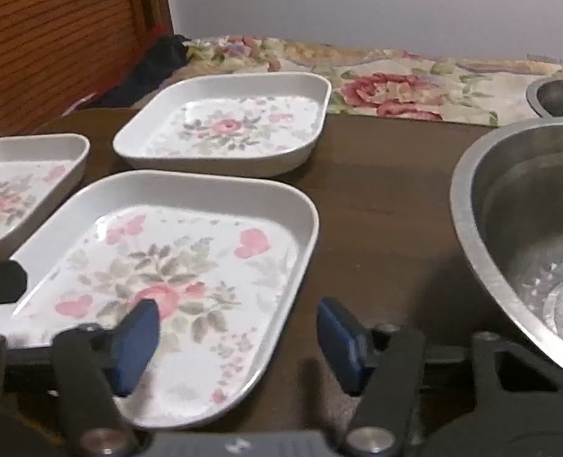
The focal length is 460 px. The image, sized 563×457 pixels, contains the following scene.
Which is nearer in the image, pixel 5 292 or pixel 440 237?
pixel 5 292

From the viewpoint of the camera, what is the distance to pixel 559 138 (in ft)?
0.61

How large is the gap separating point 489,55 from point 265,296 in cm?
196.0

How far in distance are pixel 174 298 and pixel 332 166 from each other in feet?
0.44

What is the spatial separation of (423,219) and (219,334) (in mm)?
122

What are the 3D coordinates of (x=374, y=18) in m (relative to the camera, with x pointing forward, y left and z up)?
(1.813, -0.421, 0.912)

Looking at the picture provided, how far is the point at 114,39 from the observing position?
42.10 inches

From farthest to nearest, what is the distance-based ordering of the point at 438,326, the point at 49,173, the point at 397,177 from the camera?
the point at 49,173, the point at 397,177, the point at 438,326

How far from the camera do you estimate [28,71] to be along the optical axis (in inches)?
32.06

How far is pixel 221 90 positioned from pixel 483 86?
2.979 ft

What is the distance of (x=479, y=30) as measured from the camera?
1.69 metres

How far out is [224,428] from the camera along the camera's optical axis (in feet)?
0.48

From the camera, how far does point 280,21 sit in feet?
6.41

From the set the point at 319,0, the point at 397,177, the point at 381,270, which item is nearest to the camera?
the point at 381,270

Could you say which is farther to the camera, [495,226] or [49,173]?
[49,173]

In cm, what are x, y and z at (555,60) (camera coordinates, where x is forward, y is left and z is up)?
(163.3, -122.8, 70.8)

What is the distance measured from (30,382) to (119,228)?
0.17m

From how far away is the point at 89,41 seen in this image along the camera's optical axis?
0.98 m

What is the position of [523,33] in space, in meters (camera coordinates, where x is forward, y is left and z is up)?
(1.623, -1.062, 0.811)

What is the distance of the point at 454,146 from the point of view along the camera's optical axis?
0.29 m

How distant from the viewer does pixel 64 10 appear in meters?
0.87

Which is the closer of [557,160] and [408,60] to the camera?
[557,160]

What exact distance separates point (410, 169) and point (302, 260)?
0.12 metres
